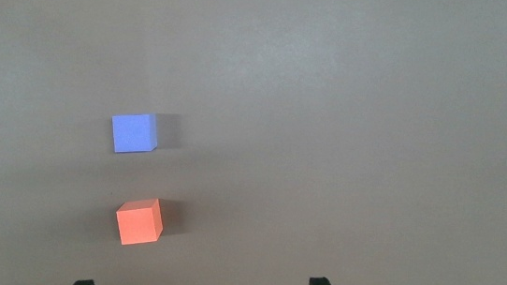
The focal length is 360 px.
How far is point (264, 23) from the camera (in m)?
0.62
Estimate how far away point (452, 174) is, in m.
0.67
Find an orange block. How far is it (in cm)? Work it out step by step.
Position in the image: (137, 217)
Edge pixels: (137, 200), (142, 241)
Size in the image = sqrt((142 - 137)^2 + (241 - 200)^2) = 41 px
Real size ≈ 7.3 cm
Depth = focal length * real size / size in the image = 360 * 7.3 / 41 = 64.1 cm
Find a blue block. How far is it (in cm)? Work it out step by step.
Position in the image: (134, 131)
Edge pixels: (134, 114), (135, 151)
Size in the image = sqrt((135 - 134)^2 + (151 - 114)^2) = 37 px
Real size ≈ 6.0 cm
Depth = focal length * real size / size in the image = 360 * 6.0 / 37 = 58.4 cm
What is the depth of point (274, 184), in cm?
67.1
